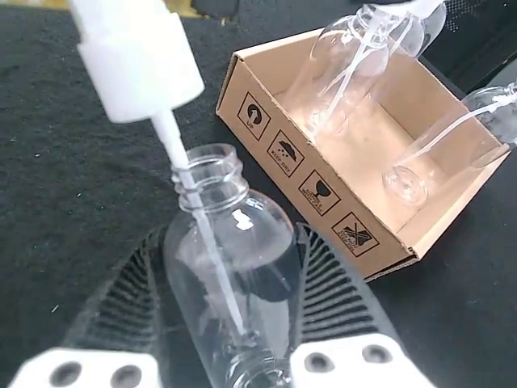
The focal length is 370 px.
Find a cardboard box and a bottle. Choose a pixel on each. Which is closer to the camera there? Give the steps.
Cardboard box: at (331, 181), depth ≈ 20.3 cm
Bottle: at (237, 298), depth ≈ 12.0 cm
Depths: 12.0 < 20.3
Closer to the camera: bottle
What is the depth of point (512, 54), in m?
0.48
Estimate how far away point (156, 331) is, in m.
0.10
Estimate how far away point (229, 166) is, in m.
0.11
